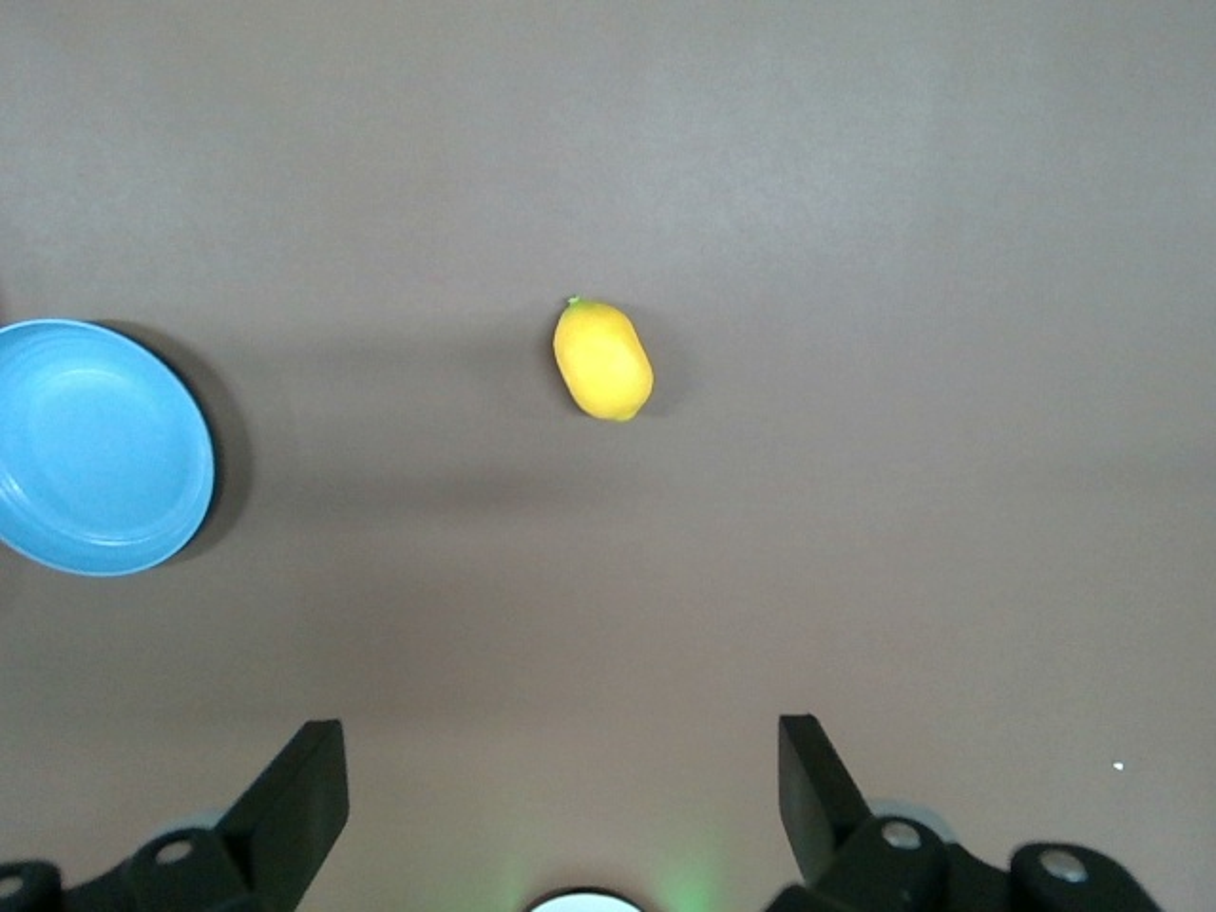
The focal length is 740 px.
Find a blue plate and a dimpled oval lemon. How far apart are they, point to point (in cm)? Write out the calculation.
Blue plate: pixel (107, 456), depth ~ 55.6 cm
Dimpled oval lemon: pixel (597, 346), depth ~ 48.5 cm
Difference across the image ~ 38.3 cm
Depth difference = 55.6 - 48.5 = 7.1 cm
Straight-line distance = sqrt(difference across the image**2 + depth difference**2) = sqrt(38.3**2 + 7.1**2) = 39.0 cm
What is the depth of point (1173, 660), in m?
0.615
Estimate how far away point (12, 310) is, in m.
0.536
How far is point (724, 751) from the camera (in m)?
0.640
